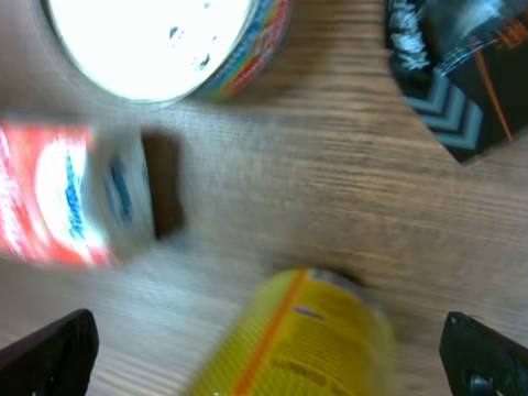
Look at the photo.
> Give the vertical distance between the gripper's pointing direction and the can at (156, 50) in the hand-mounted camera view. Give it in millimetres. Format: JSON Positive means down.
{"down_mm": -67}
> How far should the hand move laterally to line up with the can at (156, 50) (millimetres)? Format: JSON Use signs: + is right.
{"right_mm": -33}
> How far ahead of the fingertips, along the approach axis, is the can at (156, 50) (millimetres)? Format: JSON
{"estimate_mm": 39}
